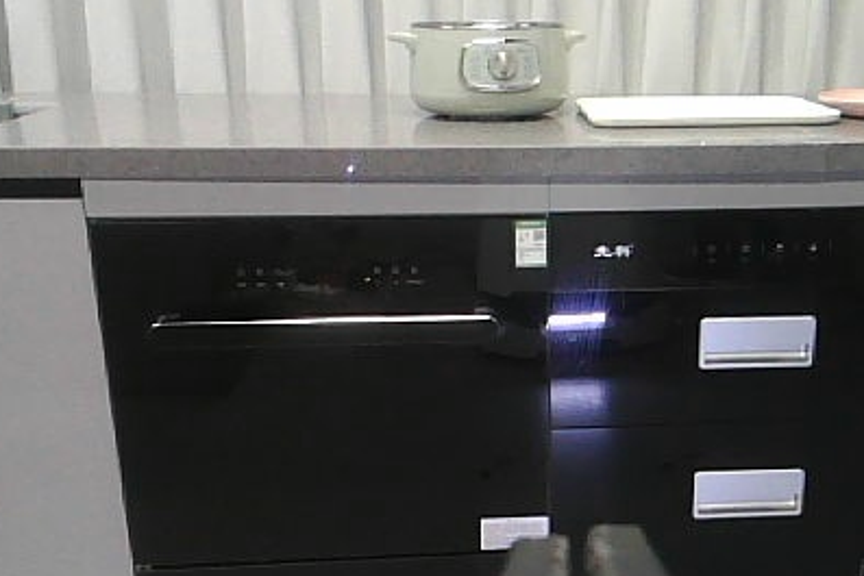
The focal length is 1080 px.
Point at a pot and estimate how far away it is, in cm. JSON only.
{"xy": [475, 68], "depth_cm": 156.9}
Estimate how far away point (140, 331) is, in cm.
143.4
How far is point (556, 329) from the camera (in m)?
1.494
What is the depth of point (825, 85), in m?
2.063
